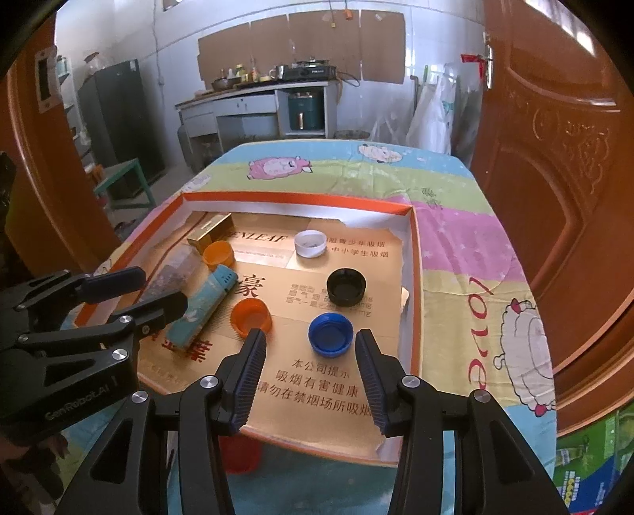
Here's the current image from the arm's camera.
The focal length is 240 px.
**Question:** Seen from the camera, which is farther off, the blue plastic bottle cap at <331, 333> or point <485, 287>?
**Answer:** point <485, 287>

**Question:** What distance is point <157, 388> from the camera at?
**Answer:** approx. 12.2 centimeters

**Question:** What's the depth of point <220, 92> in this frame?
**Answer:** approx. 130.7 centimeters

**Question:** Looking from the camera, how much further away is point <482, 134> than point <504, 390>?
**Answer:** approx. 52.0 centimeters

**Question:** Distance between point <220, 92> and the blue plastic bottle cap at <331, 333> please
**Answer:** approx. 186.9 centimeters

